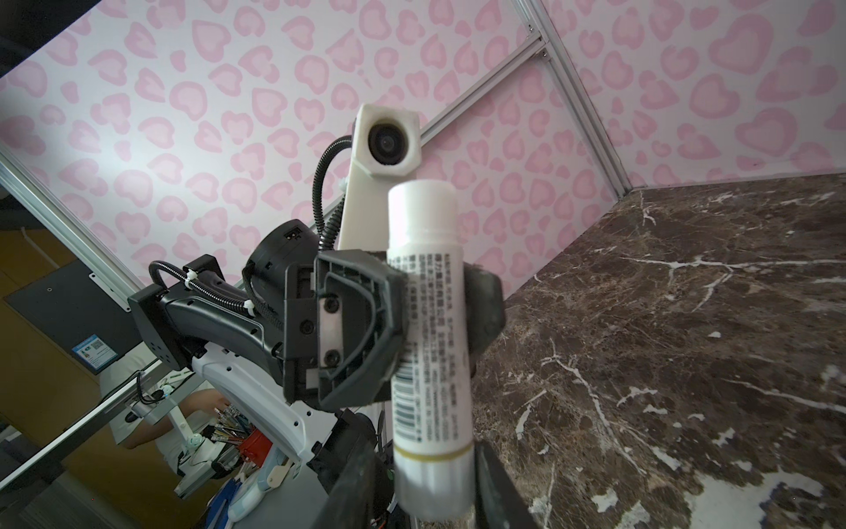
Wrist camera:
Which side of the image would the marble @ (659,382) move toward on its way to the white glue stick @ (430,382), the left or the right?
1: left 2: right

1: left

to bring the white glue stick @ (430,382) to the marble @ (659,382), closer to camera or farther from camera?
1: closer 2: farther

2: farther

